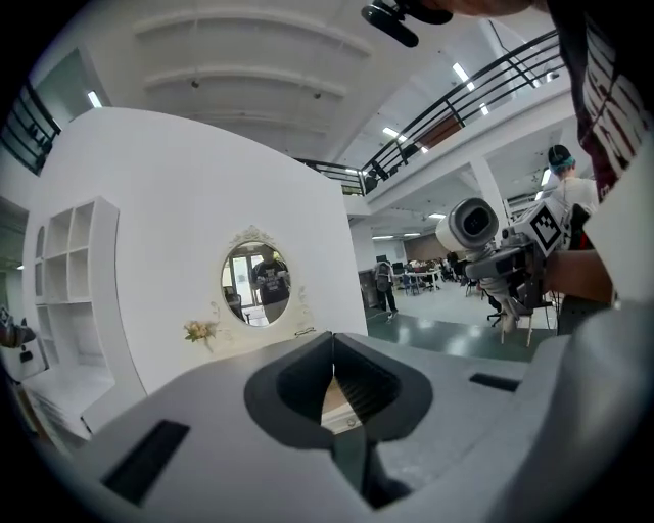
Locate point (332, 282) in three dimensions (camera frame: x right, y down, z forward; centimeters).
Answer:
(2.9, 17.7, 119.3)

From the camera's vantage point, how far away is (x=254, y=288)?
951mm

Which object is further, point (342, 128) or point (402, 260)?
point (402, 260)

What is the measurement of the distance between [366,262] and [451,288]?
130.59 inches

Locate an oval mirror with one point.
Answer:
(254, 284)

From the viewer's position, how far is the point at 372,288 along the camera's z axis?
4.134 m

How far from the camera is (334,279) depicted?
1205 mm

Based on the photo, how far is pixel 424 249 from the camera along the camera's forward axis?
5872 millimetres

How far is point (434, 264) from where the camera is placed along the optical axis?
16.900 feet

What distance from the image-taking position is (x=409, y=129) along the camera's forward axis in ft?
7.898

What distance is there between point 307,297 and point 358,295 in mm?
465

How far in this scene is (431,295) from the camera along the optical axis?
14.904 feet

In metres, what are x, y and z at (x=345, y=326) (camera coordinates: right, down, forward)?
(0.138, 0.541, 1.188)

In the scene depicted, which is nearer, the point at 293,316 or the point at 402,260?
the point at 293,316

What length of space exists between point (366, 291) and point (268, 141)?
5.754 m

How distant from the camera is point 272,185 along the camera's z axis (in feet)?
3.504

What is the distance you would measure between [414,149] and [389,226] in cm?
293.1

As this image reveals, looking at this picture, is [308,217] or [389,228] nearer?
[308,217]
